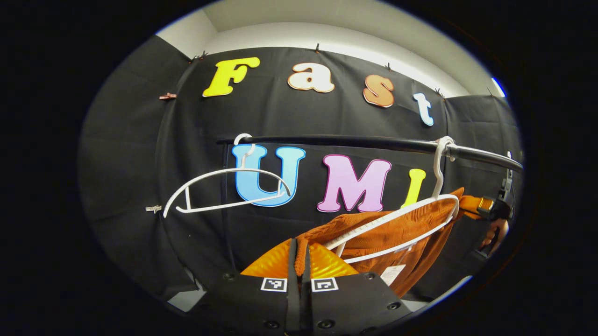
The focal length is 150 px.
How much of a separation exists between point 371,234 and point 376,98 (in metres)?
0.834

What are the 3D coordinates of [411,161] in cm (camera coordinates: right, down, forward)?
(63.8, -5.9, 65.8)

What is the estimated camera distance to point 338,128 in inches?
26.56

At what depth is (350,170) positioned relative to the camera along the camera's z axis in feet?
2.103

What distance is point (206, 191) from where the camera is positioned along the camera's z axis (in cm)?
63.8

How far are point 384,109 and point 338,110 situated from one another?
0.957 ft

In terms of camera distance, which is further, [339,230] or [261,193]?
[261,193]

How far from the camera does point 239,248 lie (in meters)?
0.647

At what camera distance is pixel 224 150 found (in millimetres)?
390

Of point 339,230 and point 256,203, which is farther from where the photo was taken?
point 256,203

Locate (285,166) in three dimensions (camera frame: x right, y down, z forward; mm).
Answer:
(-56, -20, 648)

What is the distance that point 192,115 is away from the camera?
23.11 inches

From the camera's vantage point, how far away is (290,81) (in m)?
0.627

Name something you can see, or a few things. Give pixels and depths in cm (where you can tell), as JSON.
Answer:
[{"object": "white hanger", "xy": [399, 214]}, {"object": "black rail", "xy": [364, 142], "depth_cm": 18.3}]

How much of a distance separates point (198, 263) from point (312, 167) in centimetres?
107.3

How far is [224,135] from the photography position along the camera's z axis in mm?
625

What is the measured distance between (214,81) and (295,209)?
0.873 meters

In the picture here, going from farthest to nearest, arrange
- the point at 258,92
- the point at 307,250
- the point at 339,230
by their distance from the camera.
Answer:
1. the point at 258,92
2. the point at 339,230
3. the point at 307,250
